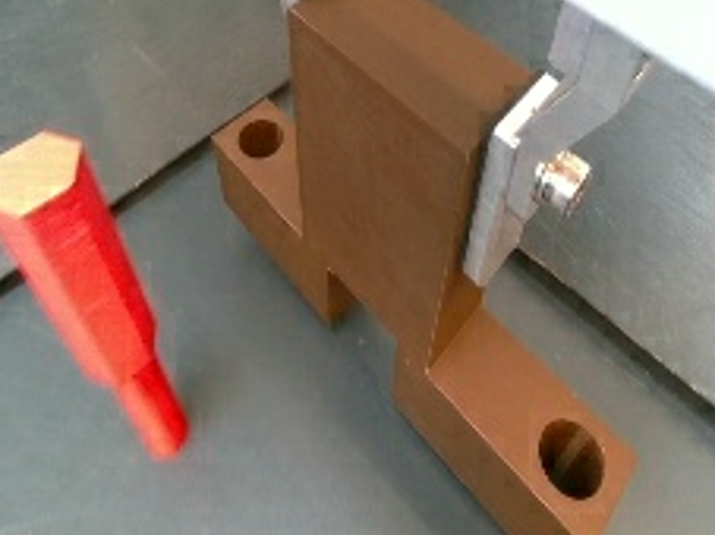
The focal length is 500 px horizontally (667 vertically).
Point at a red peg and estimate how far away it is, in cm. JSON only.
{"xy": [42, 199], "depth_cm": 10.9}
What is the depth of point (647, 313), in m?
0.196
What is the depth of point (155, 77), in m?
0.254
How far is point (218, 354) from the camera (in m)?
0.207
